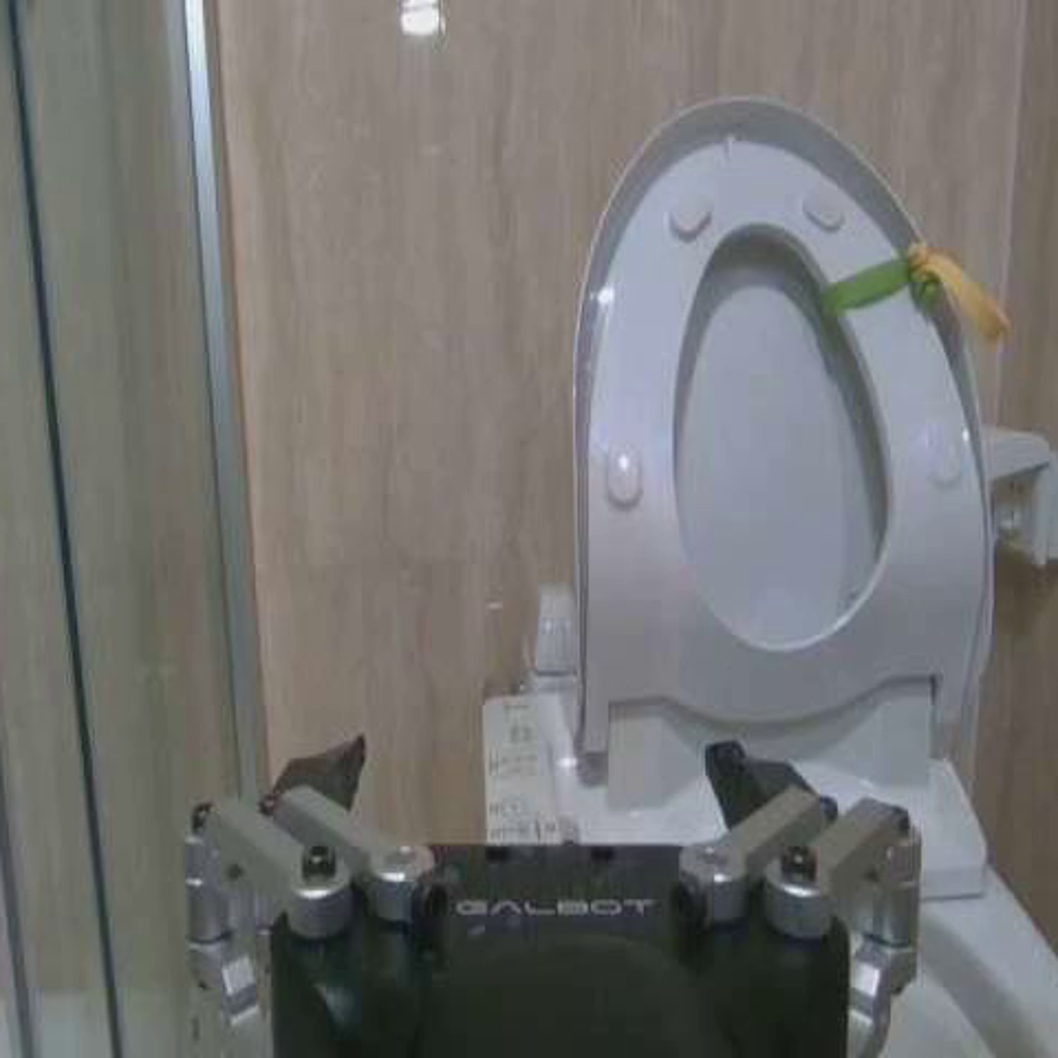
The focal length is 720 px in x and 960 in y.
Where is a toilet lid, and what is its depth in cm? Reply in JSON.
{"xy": [783, 556], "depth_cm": 70.7}
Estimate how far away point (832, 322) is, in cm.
67.3
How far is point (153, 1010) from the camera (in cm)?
77.2
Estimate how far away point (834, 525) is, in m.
0.702
